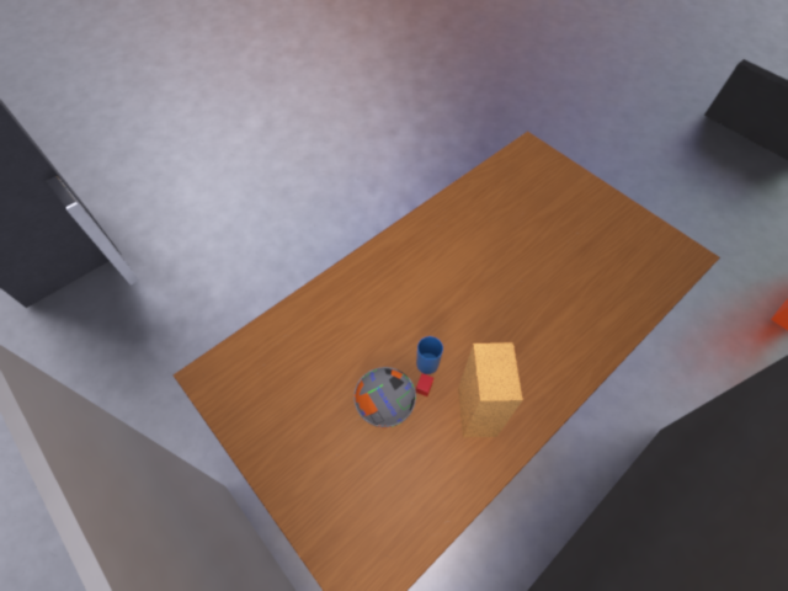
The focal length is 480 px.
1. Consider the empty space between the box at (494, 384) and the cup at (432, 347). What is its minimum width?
Around 2.2 inches.
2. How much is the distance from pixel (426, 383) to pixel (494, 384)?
Around 8.7 inches.
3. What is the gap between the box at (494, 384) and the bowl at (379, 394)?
Around 3.6 inches.
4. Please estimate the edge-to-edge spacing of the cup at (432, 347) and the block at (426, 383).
Around 0.4 inches.
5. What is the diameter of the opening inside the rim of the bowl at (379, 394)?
Around 4.7 inches.
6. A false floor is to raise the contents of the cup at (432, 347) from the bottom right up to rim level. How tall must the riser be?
Around 3.0 inches.
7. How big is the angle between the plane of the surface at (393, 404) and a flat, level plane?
Around 1 deg.
